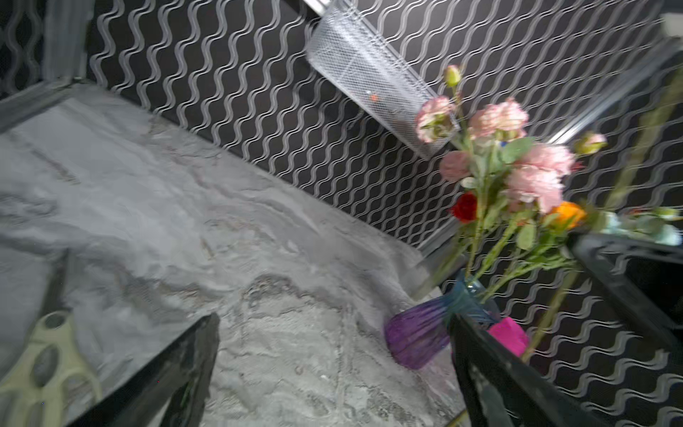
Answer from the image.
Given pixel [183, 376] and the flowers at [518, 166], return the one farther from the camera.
the flowers at [518, 166]
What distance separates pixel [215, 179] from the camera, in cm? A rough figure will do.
53 cm
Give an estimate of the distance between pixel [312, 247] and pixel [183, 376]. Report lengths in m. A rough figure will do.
0.52 m
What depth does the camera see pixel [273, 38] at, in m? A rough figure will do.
0.54 m
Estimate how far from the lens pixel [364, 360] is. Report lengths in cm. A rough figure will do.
46 cm
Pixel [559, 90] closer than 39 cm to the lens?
no
